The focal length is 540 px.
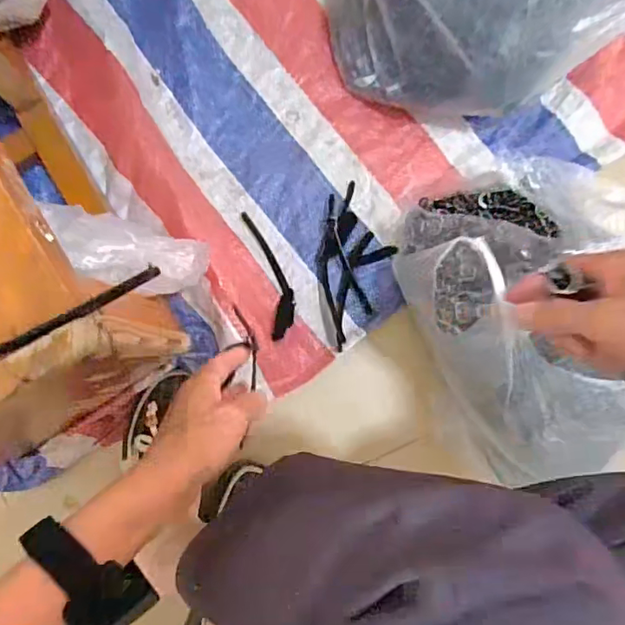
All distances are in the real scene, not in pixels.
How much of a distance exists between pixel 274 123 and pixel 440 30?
188mm

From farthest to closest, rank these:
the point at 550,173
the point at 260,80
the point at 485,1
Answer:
1. the point at 260,80
2. the point at 550,173
3. the point at 485,1

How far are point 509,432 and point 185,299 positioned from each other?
352mm

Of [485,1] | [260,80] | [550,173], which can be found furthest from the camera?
[260,80]

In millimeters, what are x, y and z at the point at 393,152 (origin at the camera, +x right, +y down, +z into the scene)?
(87, -171, 601)

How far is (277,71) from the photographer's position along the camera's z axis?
0.603 metres

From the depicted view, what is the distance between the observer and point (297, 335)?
0.577 meters

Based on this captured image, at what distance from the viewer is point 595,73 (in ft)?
2.029

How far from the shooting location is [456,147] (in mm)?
616

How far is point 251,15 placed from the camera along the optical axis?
0.610 metres

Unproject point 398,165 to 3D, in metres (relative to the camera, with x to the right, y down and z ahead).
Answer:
(0.092, -0.158, 0.602)

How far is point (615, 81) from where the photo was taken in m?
0.620

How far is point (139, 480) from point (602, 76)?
2.055ft

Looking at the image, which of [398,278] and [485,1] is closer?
[485,1]

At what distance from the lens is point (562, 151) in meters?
0.621

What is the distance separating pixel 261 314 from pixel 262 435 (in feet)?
0.431

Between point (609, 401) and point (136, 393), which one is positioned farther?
point (136, 393)

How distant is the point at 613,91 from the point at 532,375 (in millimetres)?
346

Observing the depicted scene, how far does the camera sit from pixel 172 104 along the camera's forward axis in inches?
22.95

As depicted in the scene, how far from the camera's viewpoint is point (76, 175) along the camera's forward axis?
0.577 metres

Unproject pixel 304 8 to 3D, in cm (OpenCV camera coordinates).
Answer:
(-1.0, -33.6, 61.9)

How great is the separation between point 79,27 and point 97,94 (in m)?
0.068
